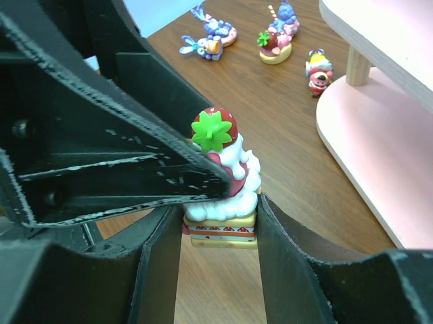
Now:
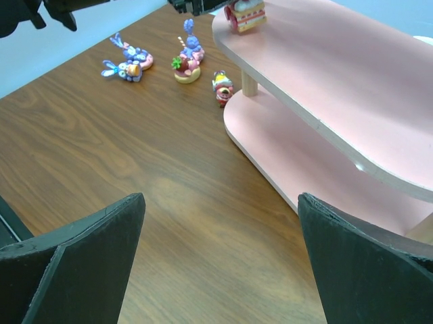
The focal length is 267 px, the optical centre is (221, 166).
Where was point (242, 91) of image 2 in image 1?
[346, 78]
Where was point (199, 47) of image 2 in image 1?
[293, 18]
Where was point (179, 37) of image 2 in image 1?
[270, 6]
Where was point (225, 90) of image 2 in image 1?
[322, 75]
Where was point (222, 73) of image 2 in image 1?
[320, 52]
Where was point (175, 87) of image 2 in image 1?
[259, 68]
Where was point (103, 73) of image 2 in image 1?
[181, 51]
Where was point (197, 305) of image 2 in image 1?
out of view
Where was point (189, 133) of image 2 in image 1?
[269, 129]
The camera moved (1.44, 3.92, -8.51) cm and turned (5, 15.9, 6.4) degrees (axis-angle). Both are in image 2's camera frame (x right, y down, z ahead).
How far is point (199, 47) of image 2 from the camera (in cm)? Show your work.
In image 1: (293, 18)
Lens distortion: small
Without the rotation = (293, 18) rotated by (-5, -15.9, -6.4) degrees = (202, 48)
Shift in x = 202 - 199 = 3 px, too small to triangulate
Depth by eye ≈ 62.1 cm
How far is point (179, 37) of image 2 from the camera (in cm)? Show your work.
In image 1: (270, 6)
Lens distortion: small
Without the rotation = (270, 6) rotated by (-5, -15.9, -6.4) degrees = (179, 36)
Shift in y = 36 - 37 = -1 px, too small to triangulate
Depth by eye ≈ 72.0 cm
